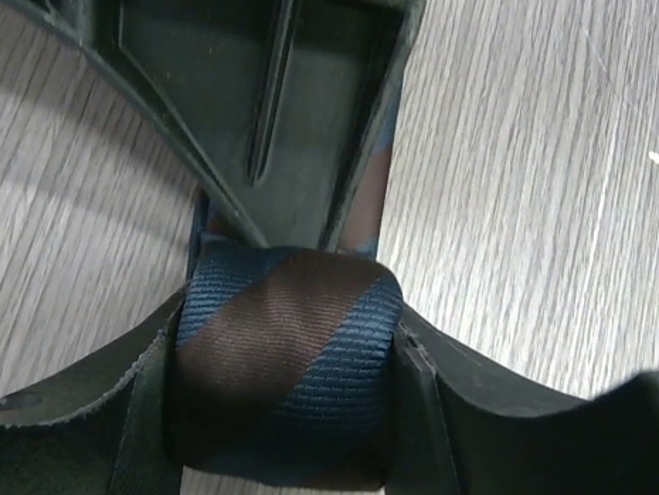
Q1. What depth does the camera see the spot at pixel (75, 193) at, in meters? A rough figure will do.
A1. 0.15 m

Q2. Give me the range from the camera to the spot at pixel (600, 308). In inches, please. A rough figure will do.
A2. 7 in

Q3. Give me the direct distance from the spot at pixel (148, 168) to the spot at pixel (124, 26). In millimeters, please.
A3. 53 mm

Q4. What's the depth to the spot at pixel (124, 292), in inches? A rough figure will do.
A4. 6 in

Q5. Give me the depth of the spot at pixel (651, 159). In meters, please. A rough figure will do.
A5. 0.19 m

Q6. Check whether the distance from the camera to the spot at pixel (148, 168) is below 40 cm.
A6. yep

